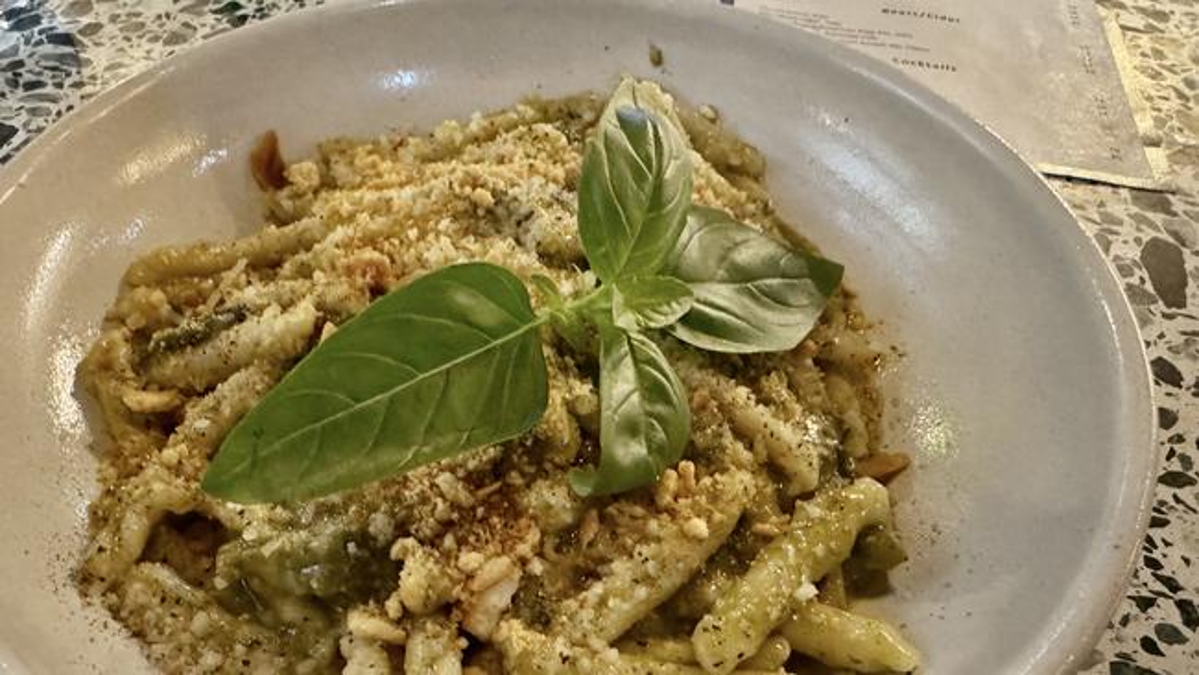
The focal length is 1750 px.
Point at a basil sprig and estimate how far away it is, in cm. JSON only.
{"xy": [495, 351], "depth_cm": 29.7}
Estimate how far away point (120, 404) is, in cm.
33.0
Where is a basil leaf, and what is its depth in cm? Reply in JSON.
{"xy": [393, 390], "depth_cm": 28.8}
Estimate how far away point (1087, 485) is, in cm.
31.5
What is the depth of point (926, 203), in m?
0.378
